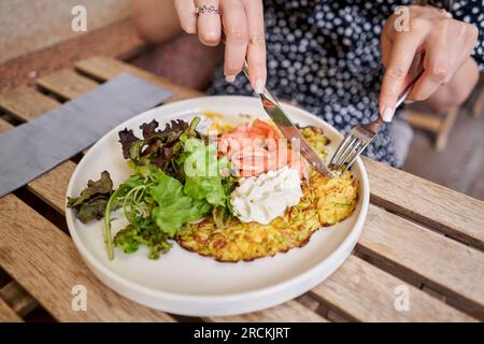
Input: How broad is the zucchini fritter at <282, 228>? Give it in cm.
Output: about 10.4 cm
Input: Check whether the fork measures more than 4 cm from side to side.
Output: no
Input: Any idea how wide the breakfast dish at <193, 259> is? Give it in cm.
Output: about 26.0 cm
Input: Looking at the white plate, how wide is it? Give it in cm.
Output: about 23.6 cm
